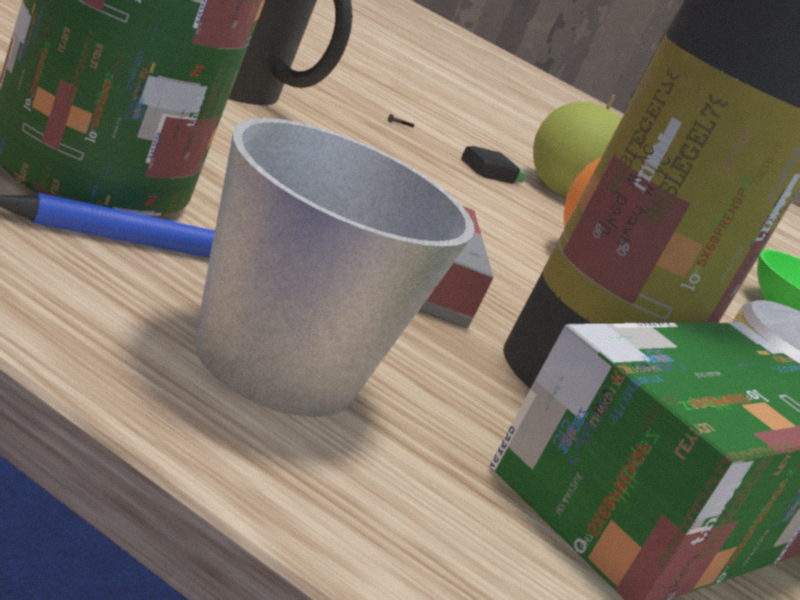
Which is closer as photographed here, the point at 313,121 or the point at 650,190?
the point at 650,190

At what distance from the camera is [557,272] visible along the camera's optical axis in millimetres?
470

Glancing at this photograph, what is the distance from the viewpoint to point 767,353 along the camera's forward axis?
0.442 m

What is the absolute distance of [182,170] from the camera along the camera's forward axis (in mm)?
455

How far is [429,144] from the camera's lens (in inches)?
29.61

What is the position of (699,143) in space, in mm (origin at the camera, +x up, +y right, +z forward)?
(59, 113, 424)

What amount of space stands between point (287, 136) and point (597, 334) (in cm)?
12.9

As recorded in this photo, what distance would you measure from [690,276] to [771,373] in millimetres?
49

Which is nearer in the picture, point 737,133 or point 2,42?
point 737,133

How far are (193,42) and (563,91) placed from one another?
2.531ft

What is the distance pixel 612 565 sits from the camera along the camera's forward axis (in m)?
0.365

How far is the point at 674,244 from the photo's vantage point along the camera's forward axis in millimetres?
436

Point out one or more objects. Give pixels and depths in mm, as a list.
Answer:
- plug [492, 165]: 730 mm

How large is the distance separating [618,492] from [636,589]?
31 millimetres

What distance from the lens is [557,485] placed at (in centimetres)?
38.1

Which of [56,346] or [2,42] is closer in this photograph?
[56,346]

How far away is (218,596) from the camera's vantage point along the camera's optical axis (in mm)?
318

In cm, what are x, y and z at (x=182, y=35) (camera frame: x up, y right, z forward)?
(9.8, -8.1, 41.7)
